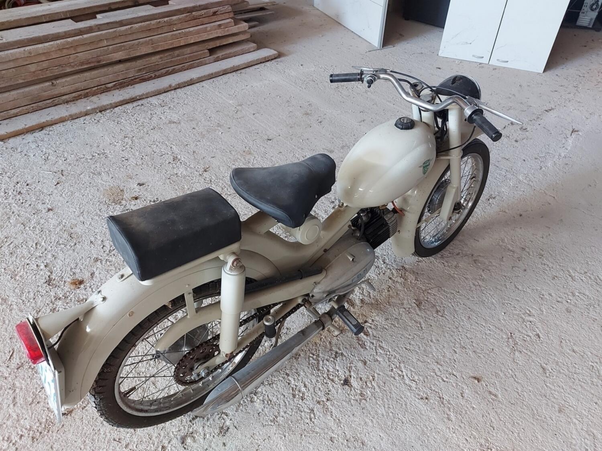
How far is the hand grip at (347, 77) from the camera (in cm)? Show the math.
Endpoints: (329, 78), (362, 77)
Actual span ≈ 11.3 cm
Apparent span = √((362 - 329)² + (78 - 77)²) = 33 px
Focal length ≈ 420 px
Depth = focal length · actual span / apparent span = 420 · 11.3 / 33 = 143.8 cm
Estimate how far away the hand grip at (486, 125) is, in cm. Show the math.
Endpoints: (472, 112), (497, 141)
Actual span ≈ 10.3 cm
Apparent span = √((497 - 472)² + (141 - 112)²) = 38 px
Depth = focal length · actual span / apparent span = 420 · 10.3 / 38 = 113.8 cm
